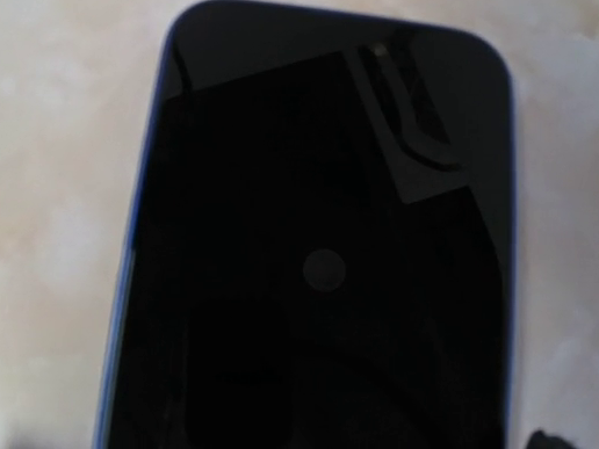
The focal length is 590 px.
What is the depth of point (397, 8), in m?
0.13
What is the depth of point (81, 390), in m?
0.10
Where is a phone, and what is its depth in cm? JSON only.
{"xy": [317, 291], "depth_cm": 10.5}
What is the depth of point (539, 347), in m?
0.11
